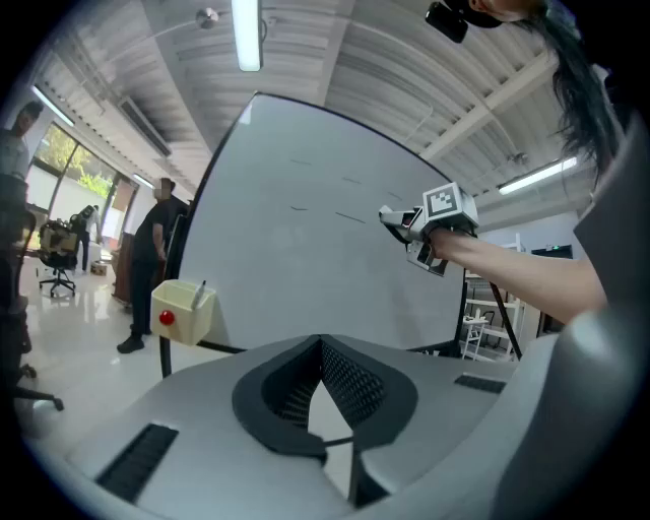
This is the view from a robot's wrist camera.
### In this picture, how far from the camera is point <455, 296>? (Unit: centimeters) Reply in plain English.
About 63.4 cm.

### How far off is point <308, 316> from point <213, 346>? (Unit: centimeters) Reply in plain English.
That's roughly 27.1 cm.

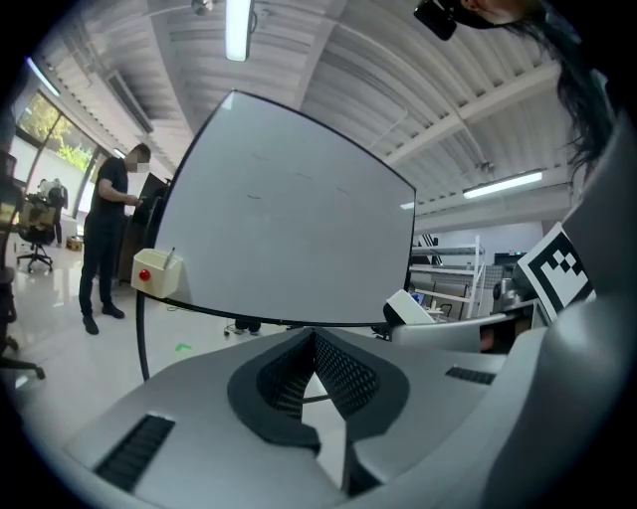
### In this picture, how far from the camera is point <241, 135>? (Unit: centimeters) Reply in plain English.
About 45.1 cm.

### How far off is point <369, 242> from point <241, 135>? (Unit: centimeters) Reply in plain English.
That's roughly 72.1 cm.

